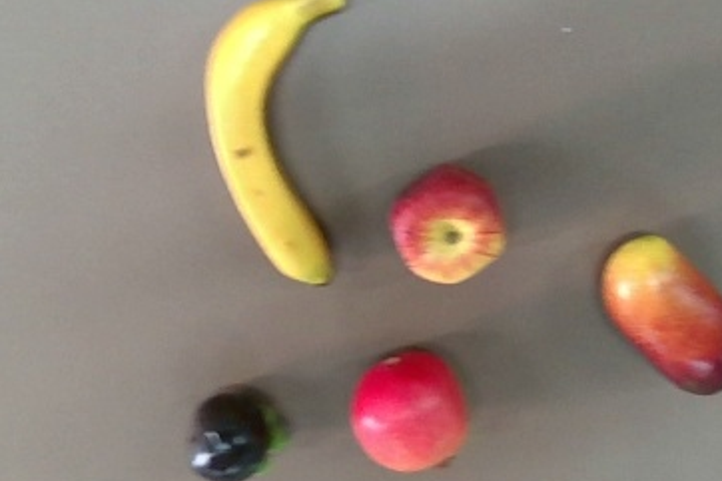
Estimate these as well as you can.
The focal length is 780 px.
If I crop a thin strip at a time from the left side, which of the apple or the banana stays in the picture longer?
the apple
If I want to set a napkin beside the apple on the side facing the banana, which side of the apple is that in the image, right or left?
left
